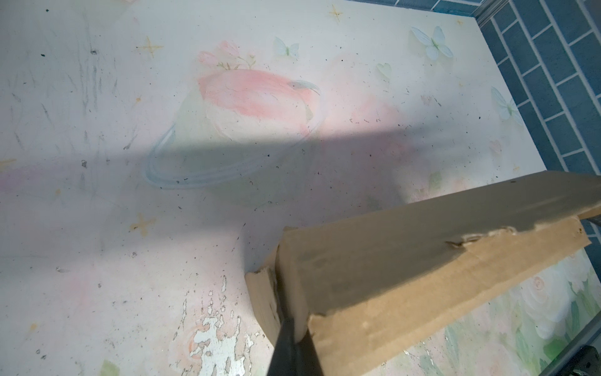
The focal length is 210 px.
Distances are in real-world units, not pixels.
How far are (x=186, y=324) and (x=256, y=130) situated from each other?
0.773 ft

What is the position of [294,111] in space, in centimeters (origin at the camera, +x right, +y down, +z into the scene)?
(0.3, -13.4, 32.4)

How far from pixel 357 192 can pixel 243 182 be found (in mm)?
171

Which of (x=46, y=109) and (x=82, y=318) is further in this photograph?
(x=46, y=109)

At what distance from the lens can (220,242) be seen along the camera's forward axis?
25.0 centimetres

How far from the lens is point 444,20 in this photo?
20.47 inches

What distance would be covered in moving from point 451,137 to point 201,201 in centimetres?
48.1

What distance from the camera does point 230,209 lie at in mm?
262

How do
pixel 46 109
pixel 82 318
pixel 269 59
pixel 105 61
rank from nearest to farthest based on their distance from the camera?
pixel 82 318 → pixel 46 109 → pixel 105 61 → pixel 269 59

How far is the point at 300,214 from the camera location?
0.288m

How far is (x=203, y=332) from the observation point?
0.739ft

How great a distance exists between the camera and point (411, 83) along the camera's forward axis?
425 millimetres

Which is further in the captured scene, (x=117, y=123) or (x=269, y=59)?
(x=269, y=59)

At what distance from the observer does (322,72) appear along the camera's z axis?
1.180 ft

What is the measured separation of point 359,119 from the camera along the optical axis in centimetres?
36.1

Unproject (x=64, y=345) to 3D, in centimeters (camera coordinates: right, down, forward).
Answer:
(-20.9, 11.8, 19.1)

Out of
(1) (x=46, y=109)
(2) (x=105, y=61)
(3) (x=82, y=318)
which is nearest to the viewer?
(3) (x=82, y=318)

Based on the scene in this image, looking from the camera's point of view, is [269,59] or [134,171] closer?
[134,171]

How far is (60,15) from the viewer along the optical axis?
0.254 meters

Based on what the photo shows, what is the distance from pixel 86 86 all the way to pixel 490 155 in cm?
69.5

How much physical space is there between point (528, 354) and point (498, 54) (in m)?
0.704

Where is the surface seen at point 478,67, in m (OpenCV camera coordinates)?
(0.456, -0.316, 0.518)

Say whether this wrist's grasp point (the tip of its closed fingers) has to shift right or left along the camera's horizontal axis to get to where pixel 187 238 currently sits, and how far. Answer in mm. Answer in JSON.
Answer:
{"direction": "left", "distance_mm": 118}

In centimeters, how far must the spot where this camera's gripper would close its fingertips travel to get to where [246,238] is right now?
17.5

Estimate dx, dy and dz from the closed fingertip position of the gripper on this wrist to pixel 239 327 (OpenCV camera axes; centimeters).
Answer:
(-5.8, 7.7, 14.2)

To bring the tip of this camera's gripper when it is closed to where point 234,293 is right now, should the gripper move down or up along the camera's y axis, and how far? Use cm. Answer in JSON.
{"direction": "down", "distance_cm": 4.3}

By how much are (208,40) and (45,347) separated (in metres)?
0.376
